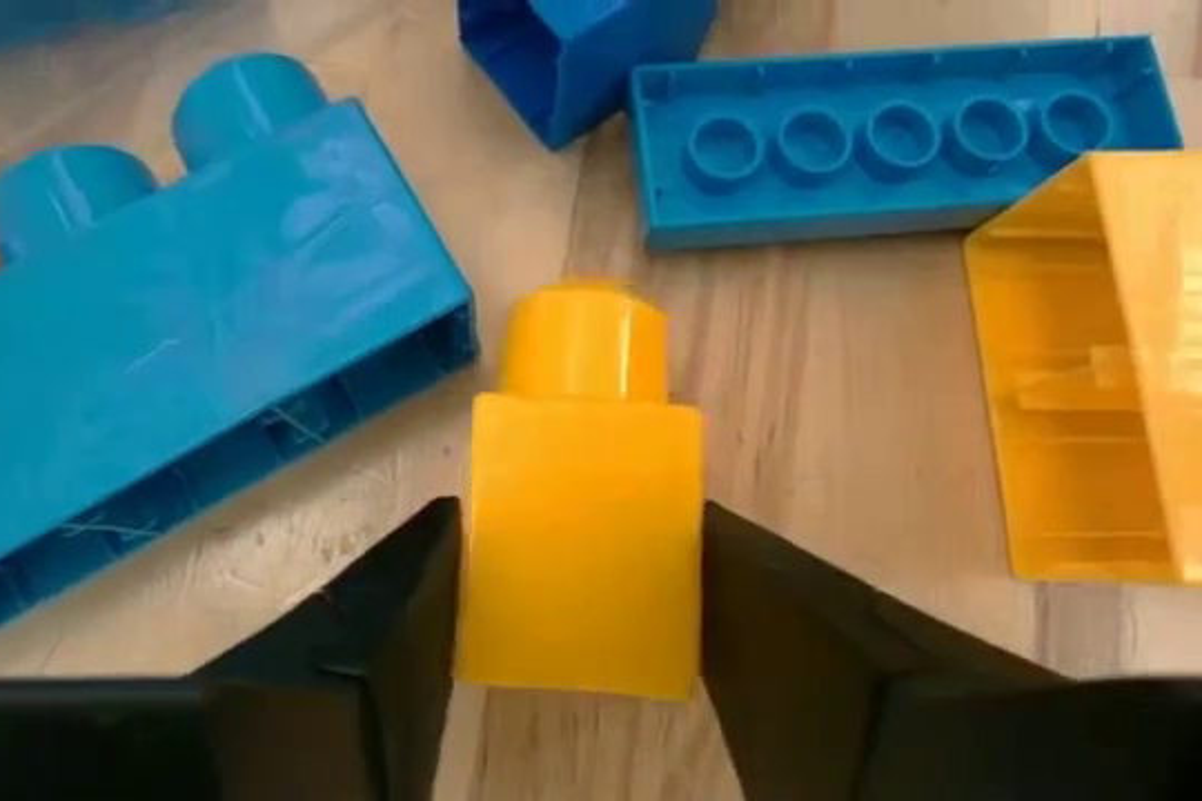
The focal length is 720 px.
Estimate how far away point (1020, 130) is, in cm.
12.4
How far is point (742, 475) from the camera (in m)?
0.127
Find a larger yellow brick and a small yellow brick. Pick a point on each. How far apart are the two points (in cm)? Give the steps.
Larger yellow brick: pixel (1109, 354), depth: about 10.2 cm
Small yellow brick: pixel (579, 523), depth: about 9.5 cm
Difference across the image: about 8.0 cm
Depth difference = 10.2 - 9.5 = 0.7 cm
Total distance = sqrt(difference across the image^2 + depth difference^2) = sqrt(8.0^2 + 0.7^2) = 8.0 cm
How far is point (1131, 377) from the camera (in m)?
0.099
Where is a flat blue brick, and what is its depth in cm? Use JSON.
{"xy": [898, 139], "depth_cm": 12.7}
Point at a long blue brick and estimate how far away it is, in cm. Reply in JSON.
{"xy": [130, 403], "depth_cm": 9.7}
